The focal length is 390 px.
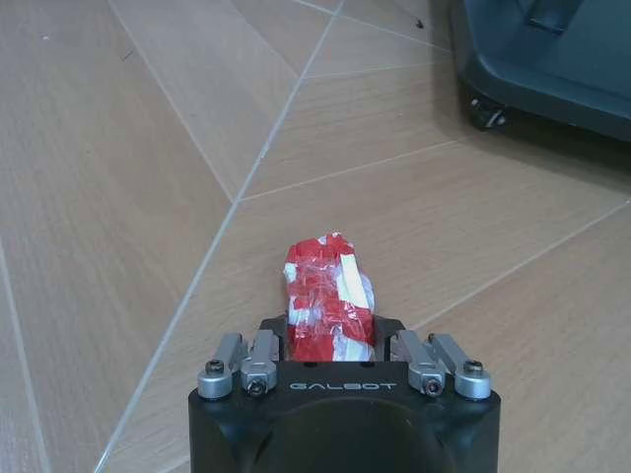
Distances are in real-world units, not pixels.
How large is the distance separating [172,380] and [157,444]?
0.031m

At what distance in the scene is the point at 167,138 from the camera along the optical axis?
0.317m

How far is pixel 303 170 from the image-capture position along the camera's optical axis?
32.8cm

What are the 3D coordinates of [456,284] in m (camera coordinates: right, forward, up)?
(0.109, 0.287, -0.033)

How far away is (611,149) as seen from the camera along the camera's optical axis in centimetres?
46.5

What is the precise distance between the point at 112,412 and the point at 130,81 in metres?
0.292

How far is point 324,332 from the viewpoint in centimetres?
19.8

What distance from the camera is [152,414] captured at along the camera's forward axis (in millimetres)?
192

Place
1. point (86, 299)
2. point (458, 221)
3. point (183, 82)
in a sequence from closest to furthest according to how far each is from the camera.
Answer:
point (86, 299)
point (458, 221)
point (183, 82)

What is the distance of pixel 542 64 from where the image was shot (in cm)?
35.5

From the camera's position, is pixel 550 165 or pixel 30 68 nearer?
pixel 30 68

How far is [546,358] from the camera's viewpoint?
0.863 ft

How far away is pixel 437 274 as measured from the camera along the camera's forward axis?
28.8 centimetres

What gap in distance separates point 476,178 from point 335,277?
0.226m

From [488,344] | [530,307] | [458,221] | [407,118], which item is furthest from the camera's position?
[407,118]

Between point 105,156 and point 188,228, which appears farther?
point 105,156

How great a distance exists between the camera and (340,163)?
0.345 meters

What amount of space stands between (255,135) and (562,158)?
13.51 inches

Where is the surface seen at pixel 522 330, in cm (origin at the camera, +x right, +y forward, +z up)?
(15.1, 27.3, -6.4)

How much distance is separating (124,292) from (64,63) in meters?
0.254

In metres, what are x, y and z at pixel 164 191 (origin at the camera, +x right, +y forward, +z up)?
(-0.107, 0.281, 0.036)

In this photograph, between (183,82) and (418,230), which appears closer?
(418,230)

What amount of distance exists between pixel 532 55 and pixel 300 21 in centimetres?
29.1
